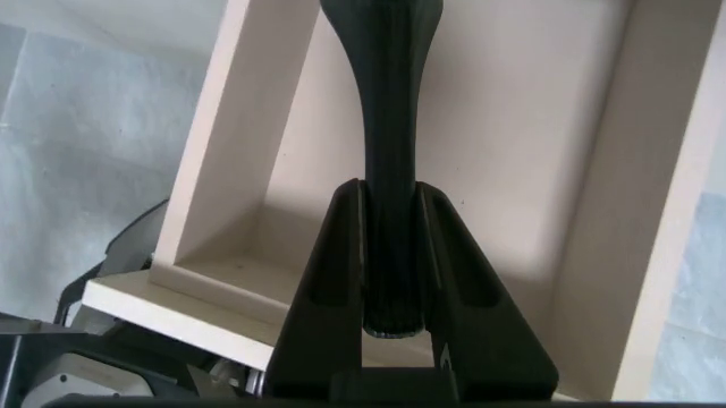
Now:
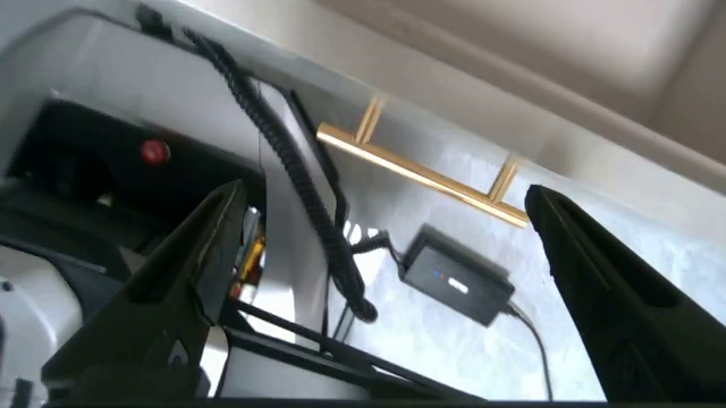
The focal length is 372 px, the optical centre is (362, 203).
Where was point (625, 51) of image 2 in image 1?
[515, 247]
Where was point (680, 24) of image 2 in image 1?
[549, 226]
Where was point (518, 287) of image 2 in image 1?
out of view
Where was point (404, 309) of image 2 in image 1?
out of view
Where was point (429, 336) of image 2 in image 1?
out of view
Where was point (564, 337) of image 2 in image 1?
out of view
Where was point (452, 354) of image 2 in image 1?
out of view
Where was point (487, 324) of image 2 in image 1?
out of view
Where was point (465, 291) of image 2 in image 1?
out of view
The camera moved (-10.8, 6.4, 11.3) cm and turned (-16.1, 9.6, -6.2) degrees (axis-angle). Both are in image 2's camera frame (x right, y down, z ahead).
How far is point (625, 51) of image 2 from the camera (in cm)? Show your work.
In image 1: (515, 247)
Lens distortion: small
With the camera's turn undone = (515, 247) rotated by (16.1, -9.6, 6.2) degrees = (446, 154)
Disparity in x = 446 − 625 = -179 px
Pixels from centre = 446 − 362 = 84 px
Depth = (focal length × move right − pixels from centre × move ahead) ÷ disparity = (372 × (-10.8) − 84 × 11.3) ÷ (-179) = (-4017.6 − 949.2) ÷ (-179) = -4966.8 ÷ (-179) = 27.7 cm
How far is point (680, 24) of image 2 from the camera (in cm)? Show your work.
In image 1: (549, 226)
Lens distortion: small
With the camera's turn undone = (549, 226) rotated by (16.1, -9.6, 6.2) degrees = (480, 138)
Disparity in x = 480 − 680 = -200 px
Pixels from centre = 480 − 362 = 118 px
Depth = (focal length × move right − pixels from centre × move ahead) ÷ disparity = (372 × (-10.8) − 118 × 11.3) ÷ (-200) = (-4017.6 − 1333.4) ÷ (-200) = -5351 ÷ (-200) = 26.8 cm
